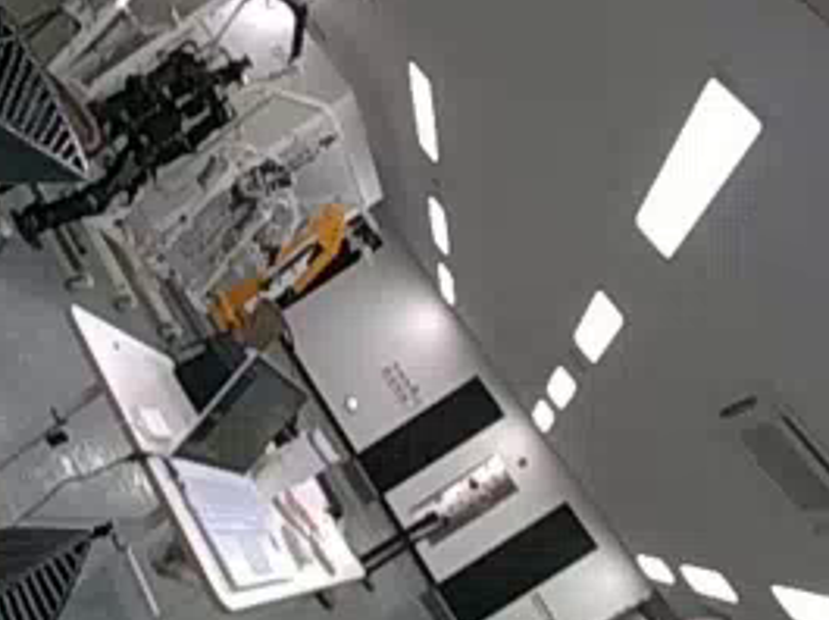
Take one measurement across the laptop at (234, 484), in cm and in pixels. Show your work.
Actual span ≈ 34.1 cm
Endpoints: (229, 577), (241, 364)
Apparent span = √((241 − 229)² + (577 − 364)²) = 213 px
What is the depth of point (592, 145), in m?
3.639
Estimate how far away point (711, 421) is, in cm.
436.7
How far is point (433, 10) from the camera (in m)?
4.410
